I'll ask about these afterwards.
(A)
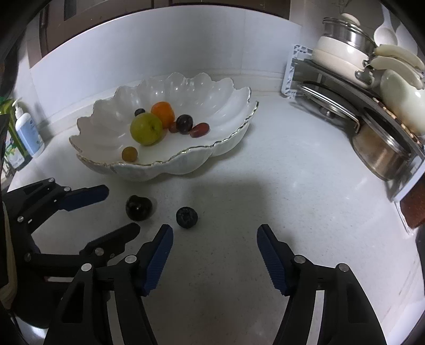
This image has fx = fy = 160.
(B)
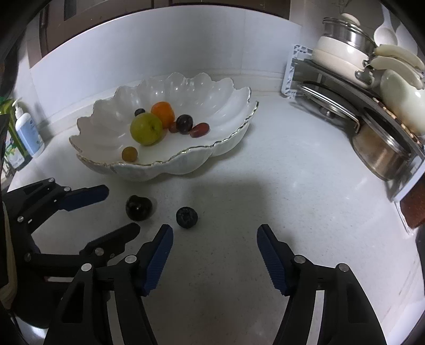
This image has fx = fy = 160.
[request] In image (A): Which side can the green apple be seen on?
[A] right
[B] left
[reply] [B]
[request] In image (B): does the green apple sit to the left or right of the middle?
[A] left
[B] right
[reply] [A]
